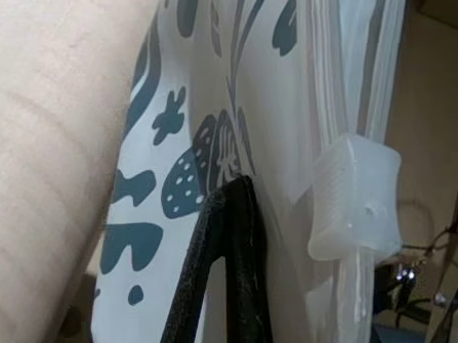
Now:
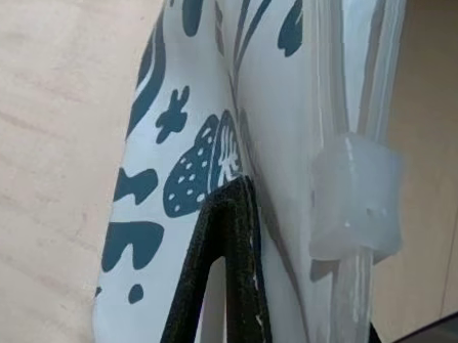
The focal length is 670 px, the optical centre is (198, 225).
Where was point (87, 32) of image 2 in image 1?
out of view
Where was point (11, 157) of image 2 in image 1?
out of view
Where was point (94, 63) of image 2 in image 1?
out of view
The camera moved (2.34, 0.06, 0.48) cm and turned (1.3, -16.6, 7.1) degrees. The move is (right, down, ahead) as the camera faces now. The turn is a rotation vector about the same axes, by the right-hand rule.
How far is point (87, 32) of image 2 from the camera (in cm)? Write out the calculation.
Same point in image 1: out of view, so can't triangulate
Depth ≈ 27.5 cm
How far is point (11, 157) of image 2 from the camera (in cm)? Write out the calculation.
Same point in image 1: out of view, so can't triangulate
Depth ≈ 24.5 cm
